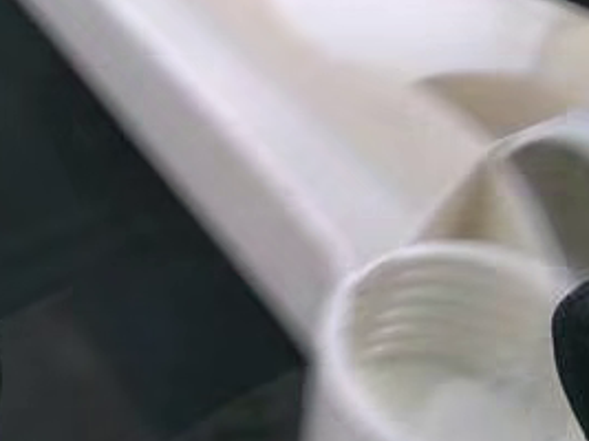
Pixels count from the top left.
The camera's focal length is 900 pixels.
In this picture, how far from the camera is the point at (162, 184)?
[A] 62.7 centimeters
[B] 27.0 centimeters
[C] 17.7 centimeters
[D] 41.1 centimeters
[B] 27.0 centimeters
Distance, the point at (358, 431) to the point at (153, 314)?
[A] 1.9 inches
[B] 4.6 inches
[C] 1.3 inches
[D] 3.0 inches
[D] 3.0 inches
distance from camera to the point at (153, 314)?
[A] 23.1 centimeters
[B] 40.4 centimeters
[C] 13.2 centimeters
[A] 23.1 centimeters
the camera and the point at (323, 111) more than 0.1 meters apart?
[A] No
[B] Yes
[B] Yes
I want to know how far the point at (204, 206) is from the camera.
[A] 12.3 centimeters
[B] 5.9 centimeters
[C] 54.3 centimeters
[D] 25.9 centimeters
[D] 25.9 centimeters
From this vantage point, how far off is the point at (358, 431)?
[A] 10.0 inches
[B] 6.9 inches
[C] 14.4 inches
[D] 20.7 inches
[B] 6.9 inches
